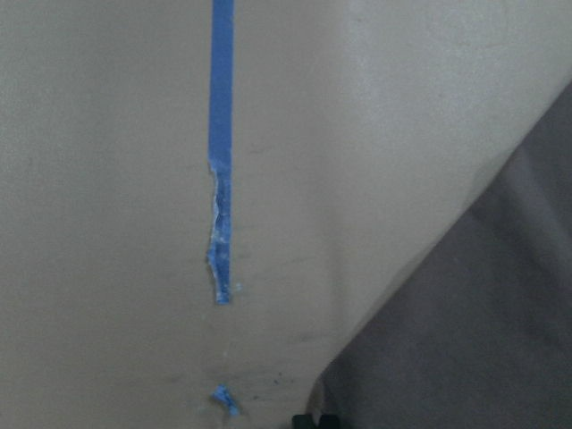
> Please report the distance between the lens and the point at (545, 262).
6.7 inches
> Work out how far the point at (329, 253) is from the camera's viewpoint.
6.7 inches
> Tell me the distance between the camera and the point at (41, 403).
6.2 inches
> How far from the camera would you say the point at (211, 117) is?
7.2 inches
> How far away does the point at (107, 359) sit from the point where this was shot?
6.3 inches
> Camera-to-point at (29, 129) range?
7.1 inches
